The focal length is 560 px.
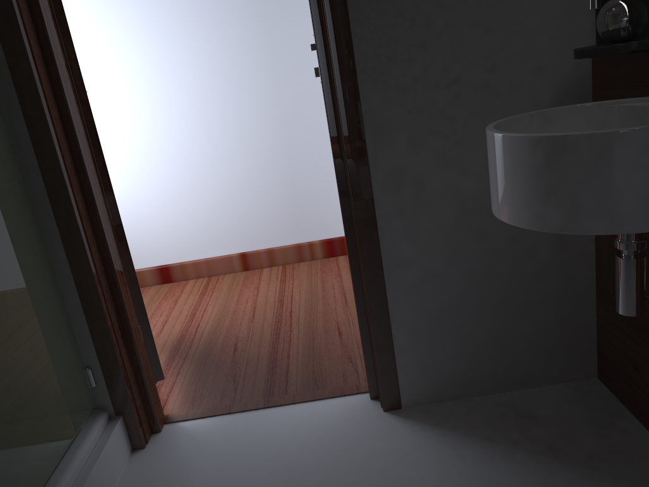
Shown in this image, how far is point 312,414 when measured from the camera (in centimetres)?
178

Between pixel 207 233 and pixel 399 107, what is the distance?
6.38ft

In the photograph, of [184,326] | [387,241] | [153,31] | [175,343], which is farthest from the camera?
[153,31]

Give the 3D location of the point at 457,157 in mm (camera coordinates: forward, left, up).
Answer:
(1518, -359, 233)

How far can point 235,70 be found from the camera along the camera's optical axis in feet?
9.67

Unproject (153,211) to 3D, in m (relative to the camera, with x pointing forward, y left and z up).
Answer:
(3.15, 0.95, 0.18)

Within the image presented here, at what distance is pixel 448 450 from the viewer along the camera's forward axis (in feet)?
4.99

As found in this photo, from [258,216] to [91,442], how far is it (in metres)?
1.78

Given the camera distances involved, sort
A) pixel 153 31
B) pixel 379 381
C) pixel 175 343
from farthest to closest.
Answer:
pixel 153 31 > pixel 175 343 > pixel 379 381

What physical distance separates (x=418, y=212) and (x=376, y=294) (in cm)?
27

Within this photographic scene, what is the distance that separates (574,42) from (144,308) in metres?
1.46

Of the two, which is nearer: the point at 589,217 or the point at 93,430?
the point at 589,217

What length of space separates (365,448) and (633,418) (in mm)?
732

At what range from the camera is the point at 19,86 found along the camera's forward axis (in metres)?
1.43

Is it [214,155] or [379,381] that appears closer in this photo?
[379,381]

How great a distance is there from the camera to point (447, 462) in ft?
4.85

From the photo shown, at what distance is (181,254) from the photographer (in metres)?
3.23

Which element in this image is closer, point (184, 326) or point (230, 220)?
point (184, 326)

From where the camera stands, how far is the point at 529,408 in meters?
1.64

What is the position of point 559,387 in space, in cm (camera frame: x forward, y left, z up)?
(171, -71, -44)

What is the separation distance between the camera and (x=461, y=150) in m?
1.51

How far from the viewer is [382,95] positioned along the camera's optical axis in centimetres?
147

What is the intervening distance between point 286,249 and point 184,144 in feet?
2.63
